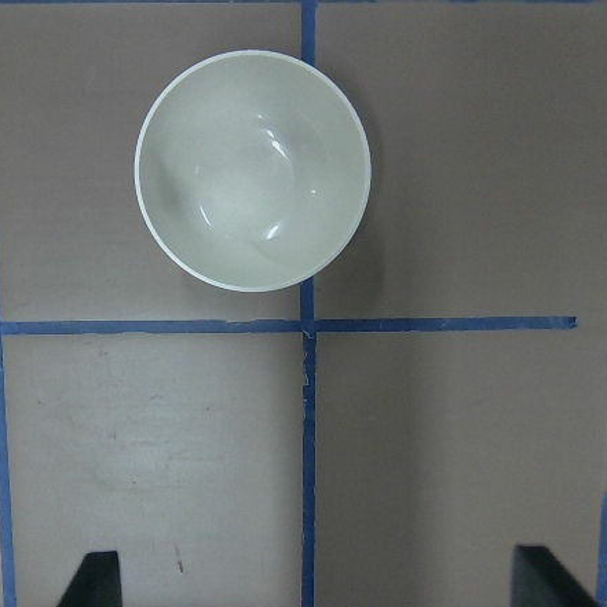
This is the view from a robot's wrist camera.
The width of the bowl at (253, 171) is 150 millimetres.
From the look of it, the bowl at (253, 171) is 476 millimetres from the camera.
